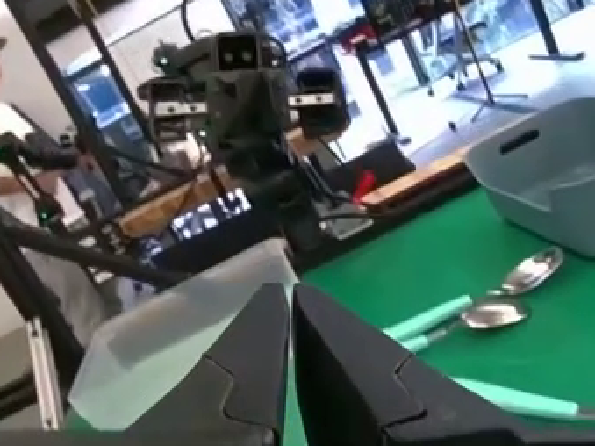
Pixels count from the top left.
Question: How far is point [374, 253] from me, looking through this camera?
Answer: It's roughly 57.0 centimetres from the lens.

Question: Please tell me the depth of point [553, 202] as seen from the camera.
Answer: It's roughly 41.8 centimetres from the lens.

Question: please estimate depth for point [204, 71]
Answer: Approximately 50.7 centimetres.

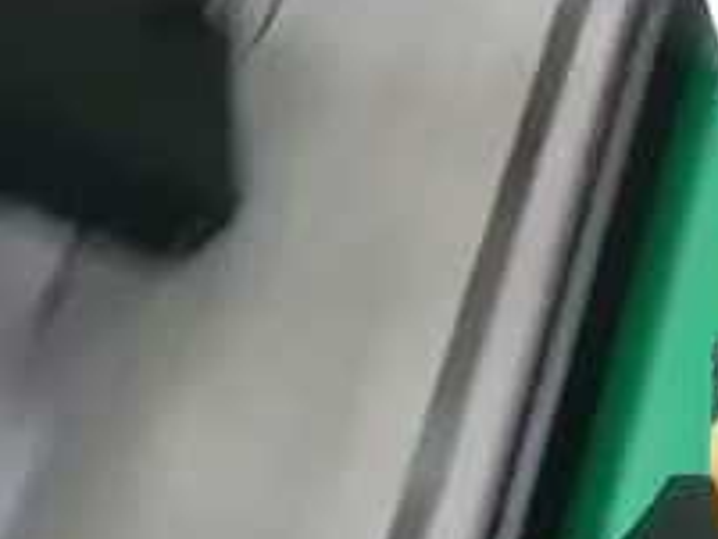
Question: How far is point [659, 248] from me, looking through this camera?
Answer: It's roughly 33.5 centimetres from the lens.

Question: Please tell me the depth of point [23, 55] as seen from the camera.
Answer: It's roughly 228.5 centimetres from the lens.

Question: please estimate depth for point [91, 265]
Answer: Approximately 280.5 centimetres.

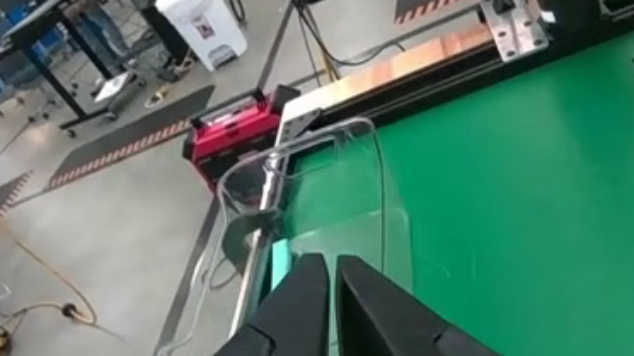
Question: How far is point [403, 11] from me, looking through this camera?
Answer: It's roughly 317.5 centimetres from the lens.

Question: Please tell me the depth of point [92, 189] as seen from the camera.
Answer: It's roughly 344.5 centimetres from the lens.

Question: please estimate depth for point [92, 336]
Answer: Approximately 222.2 centimetres.

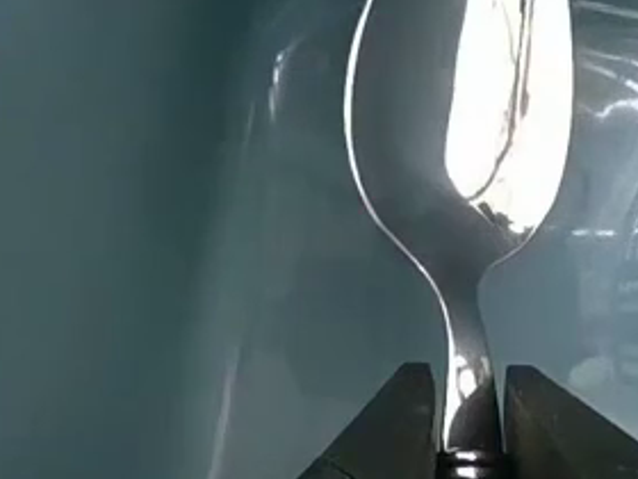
Question: How far is point [329, 5] from me, looking through this camera?
Answer: It's roughly 16.5 centimetres from the lens.

Question: Please tell me the depth of point [313, 76] as seen from the camera.
Answer: It's roughly 16.7 centimetres from the lens.

Question: please estimate depth for point [213, 393]
Answer: Approximately 17.2 centimetres.

